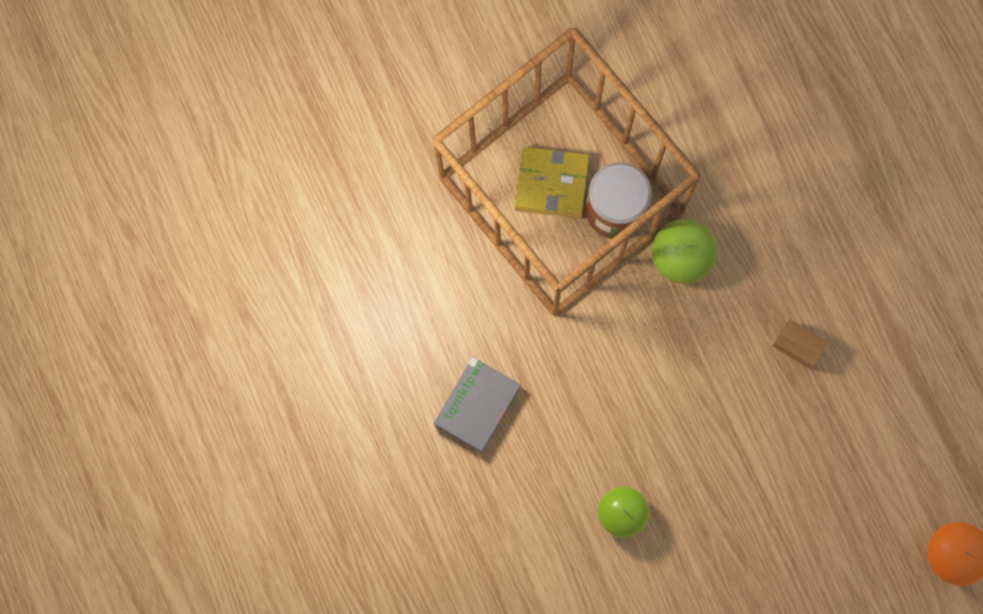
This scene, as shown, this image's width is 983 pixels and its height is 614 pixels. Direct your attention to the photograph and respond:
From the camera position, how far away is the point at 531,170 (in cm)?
225.3

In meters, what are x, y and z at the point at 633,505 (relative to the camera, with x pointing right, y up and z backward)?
(0.167, -0.234, -2.165)

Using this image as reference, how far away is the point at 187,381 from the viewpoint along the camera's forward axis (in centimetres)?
224.9

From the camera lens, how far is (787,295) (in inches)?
88.73

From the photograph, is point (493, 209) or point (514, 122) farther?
point (514, 122)

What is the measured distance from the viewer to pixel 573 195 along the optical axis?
224.8cm

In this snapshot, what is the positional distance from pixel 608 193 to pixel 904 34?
17.80 inches

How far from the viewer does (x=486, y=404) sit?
7.252 ft

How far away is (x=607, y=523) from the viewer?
2171 millimetres

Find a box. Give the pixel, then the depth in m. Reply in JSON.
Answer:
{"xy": [477, 404], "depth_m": 2.211}

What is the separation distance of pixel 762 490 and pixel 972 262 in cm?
38.3

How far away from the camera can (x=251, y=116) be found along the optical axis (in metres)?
2.296

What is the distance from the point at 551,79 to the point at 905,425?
0.609 metres

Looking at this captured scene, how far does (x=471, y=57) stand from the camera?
2.303m

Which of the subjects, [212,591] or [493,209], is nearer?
[493,209]

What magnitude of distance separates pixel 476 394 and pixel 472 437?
53mm

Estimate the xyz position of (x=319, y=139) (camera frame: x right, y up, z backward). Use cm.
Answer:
(-21.5, 20.9, -229.1)
